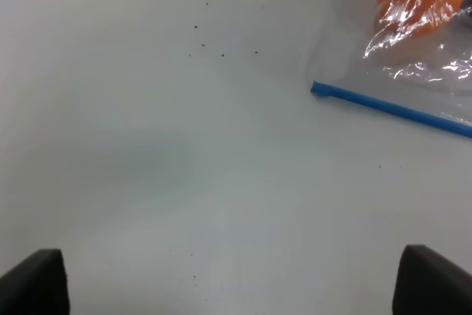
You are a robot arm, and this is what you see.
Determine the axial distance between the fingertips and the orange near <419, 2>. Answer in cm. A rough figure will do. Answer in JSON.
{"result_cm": 40}
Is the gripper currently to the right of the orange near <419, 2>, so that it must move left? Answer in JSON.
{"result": false}
